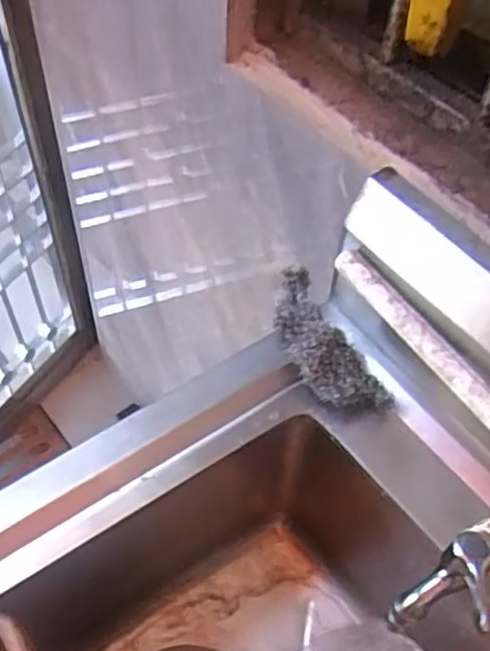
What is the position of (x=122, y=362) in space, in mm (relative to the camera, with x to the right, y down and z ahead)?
(-268, 84, 1507)

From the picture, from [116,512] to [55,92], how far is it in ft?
2.658

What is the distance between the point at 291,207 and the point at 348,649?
0.404 metres

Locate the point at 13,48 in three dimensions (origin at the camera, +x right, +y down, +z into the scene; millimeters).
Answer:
(-332, -388, 1042)

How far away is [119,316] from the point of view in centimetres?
151.1

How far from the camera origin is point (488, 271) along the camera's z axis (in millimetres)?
502

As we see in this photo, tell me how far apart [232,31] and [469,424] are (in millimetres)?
395

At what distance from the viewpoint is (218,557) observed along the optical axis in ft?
2.310

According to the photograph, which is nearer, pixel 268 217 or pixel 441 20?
pixel 441 20

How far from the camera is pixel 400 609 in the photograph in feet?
1.489

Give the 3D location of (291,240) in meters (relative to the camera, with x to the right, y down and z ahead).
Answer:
(0.043, -0.080, 0.722)

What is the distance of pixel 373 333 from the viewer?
2.040 feet

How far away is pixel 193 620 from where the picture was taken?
67.5 centimetres

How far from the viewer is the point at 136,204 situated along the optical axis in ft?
4.450

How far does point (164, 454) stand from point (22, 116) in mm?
793

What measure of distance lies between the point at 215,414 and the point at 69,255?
908 mm

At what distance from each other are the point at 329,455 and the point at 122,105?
2.351 ft

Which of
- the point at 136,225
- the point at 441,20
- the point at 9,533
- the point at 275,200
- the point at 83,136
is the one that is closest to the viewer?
the point at 9,533

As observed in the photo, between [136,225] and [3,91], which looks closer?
[3,91]

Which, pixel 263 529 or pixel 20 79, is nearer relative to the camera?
pixel 263 529

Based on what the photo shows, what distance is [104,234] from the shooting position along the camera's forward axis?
1.382m

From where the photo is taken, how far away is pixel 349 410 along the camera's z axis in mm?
589

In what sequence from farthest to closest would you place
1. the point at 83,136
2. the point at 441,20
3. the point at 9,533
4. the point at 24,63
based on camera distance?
the point at 83,136 > the point at 24,63 > the point at 441,20 > the point at 9,533
